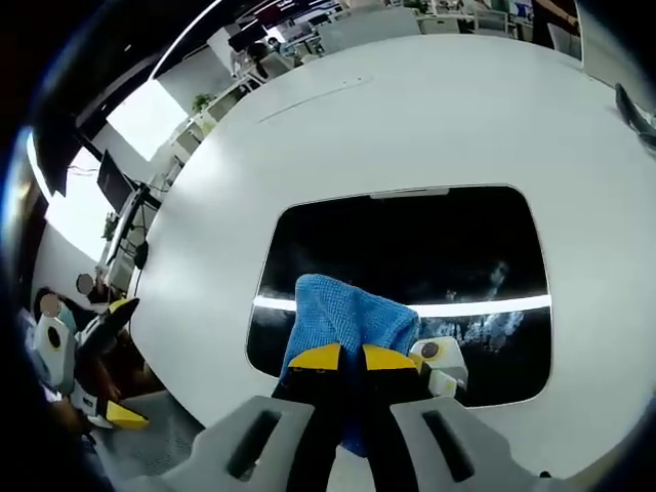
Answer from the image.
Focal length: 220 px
The range from the camera to the blue waffle-weave cleaning cloth at (343, 323) is 4.5 in.
When pixel (188, 269) and pixel (274, 331) are compared by distance to the camera, the closer is pixel (274, 331).
In this image, the depth of pixel (410, 427) is roughly 1.8 in.
The depth of pixel (481, 360) is 3.7 in.
Pixel (398, 349) appears at a camera distance of 4.3 in.
